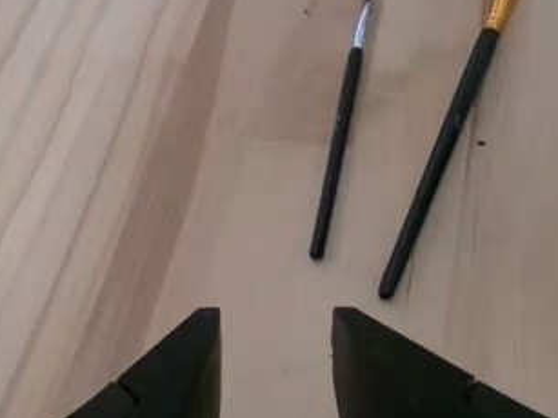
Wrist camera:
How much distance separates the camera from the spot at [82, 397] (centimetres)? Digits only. 22.2
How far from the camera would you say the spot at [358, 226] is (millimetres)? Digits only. 236
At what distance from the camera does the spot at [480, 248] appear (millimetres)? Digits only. 223
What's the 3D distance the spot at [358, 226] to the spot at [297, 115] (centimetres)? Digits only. 6.3
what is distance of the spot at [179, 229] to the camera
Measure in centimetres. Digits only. 25.1
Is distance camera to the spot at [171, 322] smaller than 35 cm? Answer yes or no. Yes
